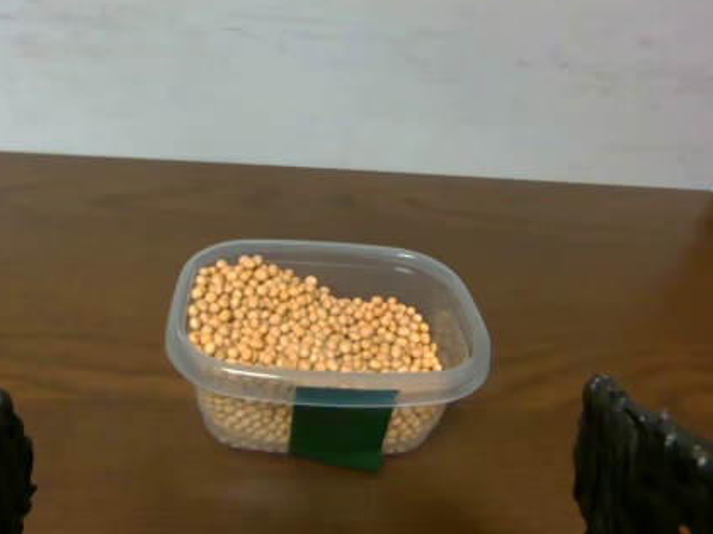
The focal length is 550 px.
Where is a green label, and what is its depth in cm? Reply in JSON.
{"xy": [346, 426], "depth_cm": 26.7}
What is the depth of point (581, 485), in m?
0.087
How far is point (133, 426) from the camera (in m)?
0.302
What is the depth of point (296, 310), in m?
0.310
